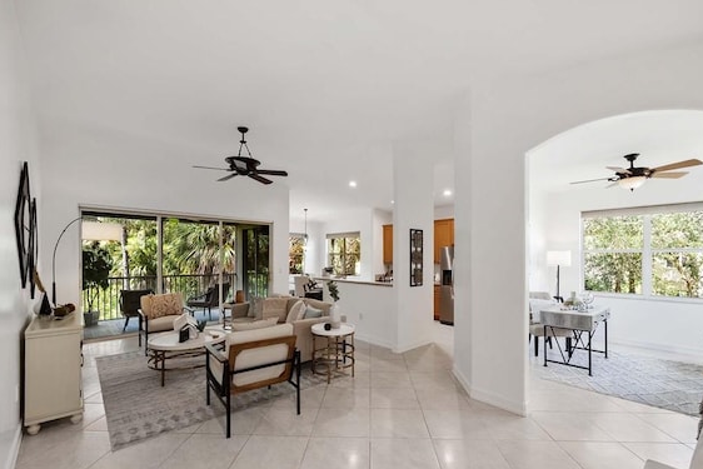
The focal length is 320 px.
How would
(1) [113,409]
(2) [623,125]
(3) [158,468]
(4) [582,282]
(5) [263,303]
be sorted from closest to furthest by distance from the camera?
(3) [158,468] → (1) [113,409] → (2) [623,125] → (5) [263,303] → (4) [582,282]

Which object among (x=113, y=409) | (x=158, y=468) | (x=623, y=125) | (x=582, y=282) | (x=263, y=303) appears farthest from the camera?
(x=582, y=282)

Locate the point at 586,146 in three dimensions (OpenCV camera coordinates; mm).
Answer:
(3093, -1145, 4190)

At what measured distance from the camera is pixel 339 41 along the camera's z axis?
2.58 m

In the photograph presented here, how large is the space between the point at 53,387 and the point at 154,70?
9.30 ft

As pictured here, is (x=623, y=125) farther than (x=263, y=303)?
No

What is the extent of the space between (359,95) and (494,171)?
160 cm

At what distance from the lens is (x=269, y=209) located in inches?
278

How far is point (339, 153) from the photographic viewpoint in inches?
208

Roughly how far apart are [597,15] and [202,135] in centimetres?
451

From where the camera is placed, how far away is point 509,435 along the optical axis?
2.45 metres

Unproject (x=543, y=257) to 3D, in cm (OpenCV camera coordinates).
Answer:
(402, 48, 657)

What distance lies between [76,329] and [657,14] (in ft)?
16.4

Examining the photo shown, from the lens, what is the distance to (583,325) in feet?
12.6

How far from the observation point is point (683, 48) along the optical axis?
2.39 meters

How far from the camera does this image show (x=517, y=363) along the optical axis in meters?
2.85

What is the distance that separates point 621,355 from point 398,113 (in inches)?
188

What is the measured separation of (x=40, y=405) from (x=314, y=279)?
4609mm

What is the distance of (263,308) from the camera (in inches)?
184

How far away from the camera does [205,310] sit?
6.59 m

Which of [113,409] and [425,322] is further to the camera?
[425,322]

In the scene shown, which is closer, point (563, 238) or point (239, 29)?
point (239, 29)

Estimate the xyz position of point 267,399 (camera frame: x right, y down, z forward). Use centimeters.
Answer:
(-83, 164, 312)
